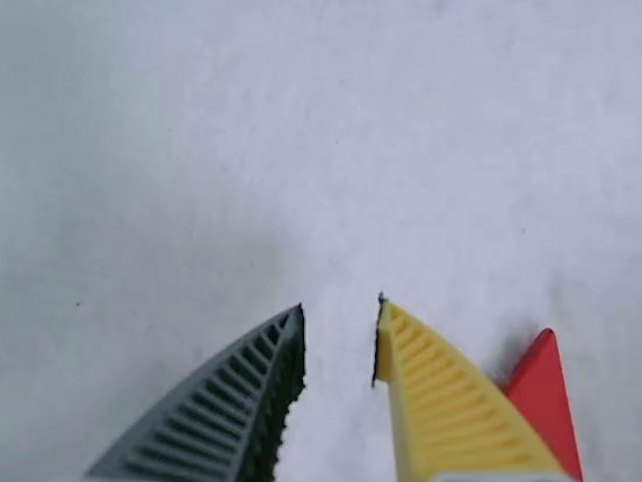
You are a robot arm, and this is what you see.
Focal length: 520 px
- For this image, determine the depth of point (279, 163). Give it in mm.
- Depth: 178mm.
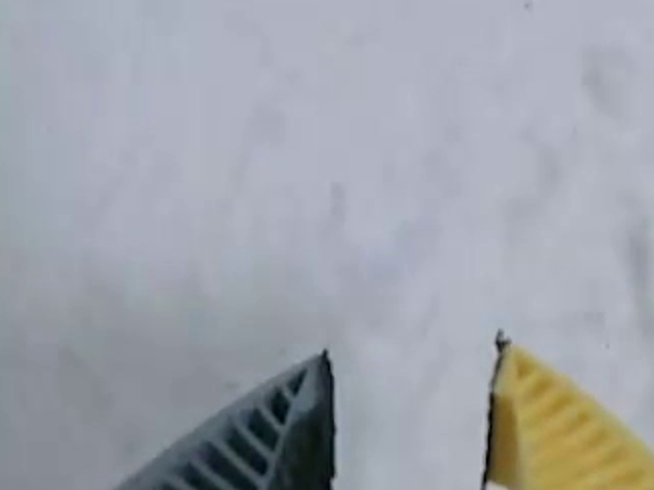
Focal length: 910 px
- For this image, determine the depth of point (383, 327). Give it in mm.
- Depth: 180mm.
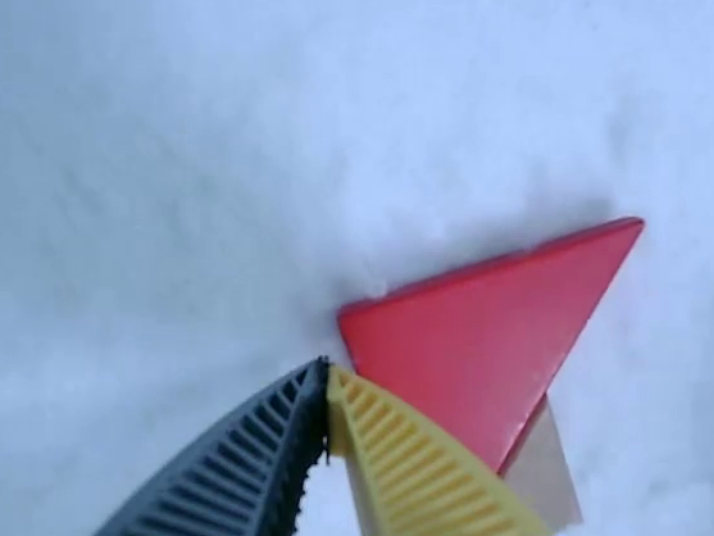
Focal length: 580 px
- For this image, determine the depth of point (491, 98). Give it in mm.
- Depth: 123mm.
